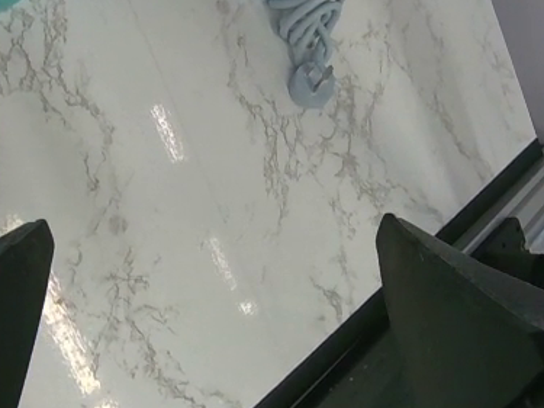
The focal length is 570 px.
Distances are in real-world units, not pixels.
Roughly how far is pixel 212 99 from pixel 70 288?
0.568ft

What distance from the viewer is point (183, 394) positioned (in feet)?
1.28

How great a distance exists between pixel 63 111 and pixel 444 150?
0.42m

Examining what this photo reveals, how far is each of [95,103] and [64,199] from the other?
6.6 centimetres

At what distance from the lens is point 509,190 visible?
72.2 centimetres

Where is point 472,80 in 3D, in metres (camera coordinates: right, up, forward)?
(0.233, 0.145, 0.680)

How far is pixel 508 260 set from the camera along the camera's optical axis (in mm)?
623

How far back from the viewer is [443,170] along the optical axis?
0.62 metres

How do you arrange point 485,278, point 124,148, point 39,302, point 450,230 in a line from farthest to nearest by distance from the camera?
point 450,230
point 124,148
point 39,302
point 485,278

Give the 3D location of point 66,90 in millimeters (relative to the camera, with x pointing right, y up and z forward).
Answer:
(-131, 72, 347)

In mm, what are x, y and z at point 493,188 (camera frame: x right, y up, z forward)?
(260, 20, 696)

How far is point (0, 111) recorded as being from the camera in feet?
1.05

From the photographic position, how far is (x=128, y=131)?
37.5 cm

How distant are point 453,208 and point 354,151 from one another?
162 mm

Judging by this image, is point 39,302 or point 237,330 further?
point 237,330

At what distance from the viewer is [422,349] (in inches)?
4.82

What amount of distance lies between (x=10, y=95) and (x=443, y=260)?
0.29m

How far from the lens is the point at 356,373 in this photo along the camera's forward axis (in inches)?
19.72

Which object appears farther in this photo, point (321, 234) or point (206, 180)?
point (321, 234)

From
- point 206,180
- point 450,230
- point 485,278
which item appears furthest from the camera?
point 450,230

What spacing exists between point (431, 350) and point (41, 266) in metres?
0.09

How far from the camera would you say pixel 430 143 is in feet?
2.00

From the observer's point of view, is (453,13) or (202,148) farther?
(453,13)
